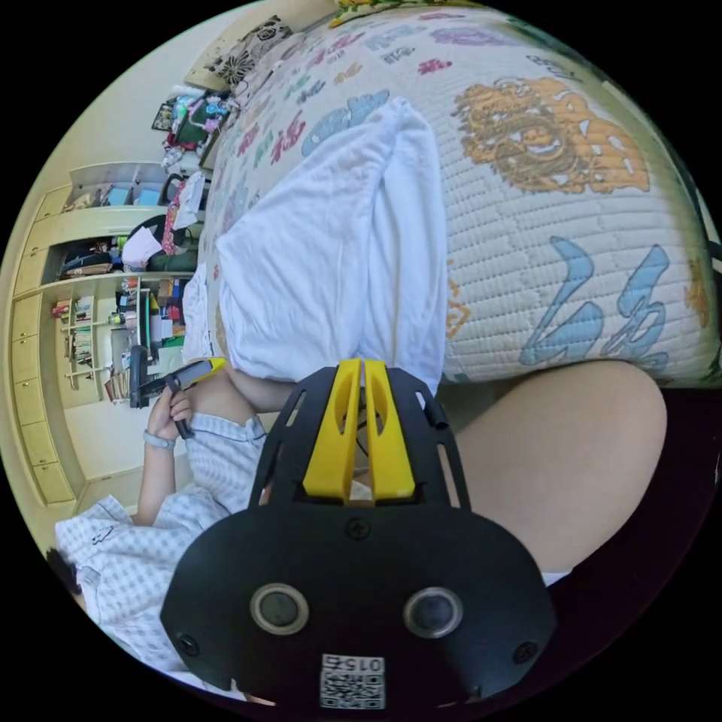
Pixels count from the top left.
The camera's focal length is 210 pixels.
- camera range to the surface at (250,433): 0.379 metres
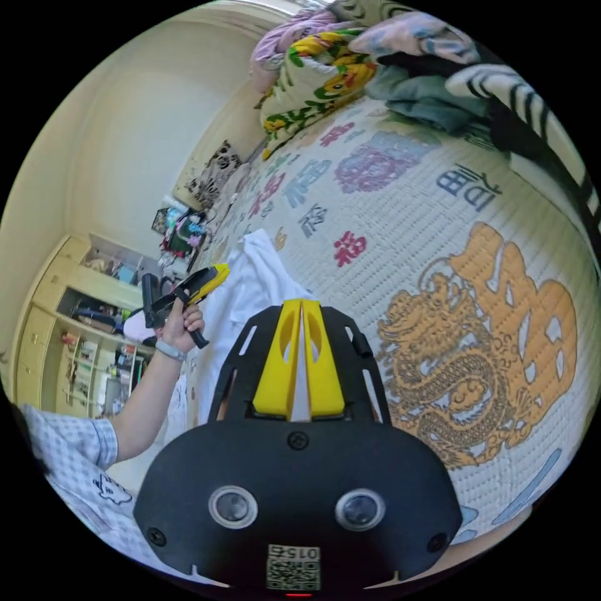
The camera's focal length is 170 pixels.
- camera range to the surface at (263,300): 0.312 metres
